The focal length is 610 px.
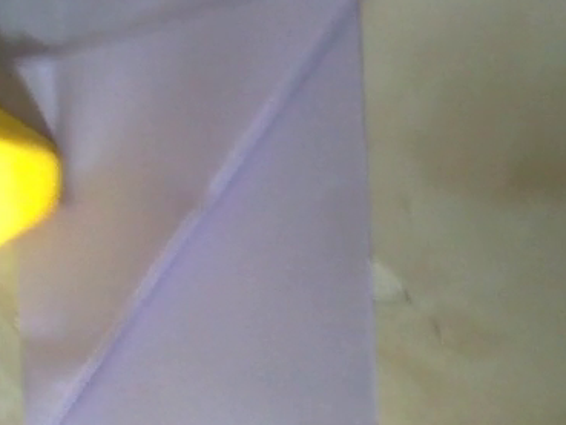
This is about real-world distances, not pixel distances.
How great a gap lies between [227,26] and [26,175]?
54mm

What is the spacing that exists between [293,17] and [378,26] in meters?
0.016

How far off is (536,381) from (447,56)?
5.3 cm

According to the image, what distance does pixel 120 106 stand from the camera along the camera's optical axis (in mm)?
134

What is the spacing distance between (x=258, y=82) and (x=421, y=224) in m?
0.041

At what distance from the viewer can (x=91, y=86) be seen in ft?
0.452

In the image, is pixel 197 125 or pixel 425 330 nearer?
pixel 425 330

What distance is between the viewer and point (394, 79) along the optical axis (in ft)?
0.344

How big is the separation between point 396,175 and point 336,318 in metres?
0.028

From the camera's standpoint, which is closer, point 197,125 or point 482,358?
point 482,358

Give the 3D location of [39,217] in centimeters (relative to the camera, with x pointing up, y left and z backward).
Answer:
(-0.1, 5.7, -13.8)

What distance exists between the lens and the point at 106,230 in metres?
0.138

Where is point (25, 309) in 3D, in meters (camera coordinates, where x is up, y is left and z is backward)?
(-0.026, 0.069, -0.154)

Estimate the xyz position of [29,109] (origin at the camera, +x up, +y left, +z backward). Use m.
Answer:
(0.026, 0.063, -0.148)

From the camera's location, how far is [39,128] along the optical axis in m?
0.147

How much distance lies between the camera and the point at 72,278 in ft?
0.474

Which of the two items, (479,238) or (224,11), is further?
(224,11)

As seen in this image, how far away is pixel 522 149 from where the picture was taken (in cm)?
9.6

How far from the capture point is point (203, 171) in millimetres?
124

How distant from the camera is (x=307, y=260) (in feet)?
0.373

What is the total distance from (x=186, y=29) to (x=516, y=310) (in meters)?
0.081
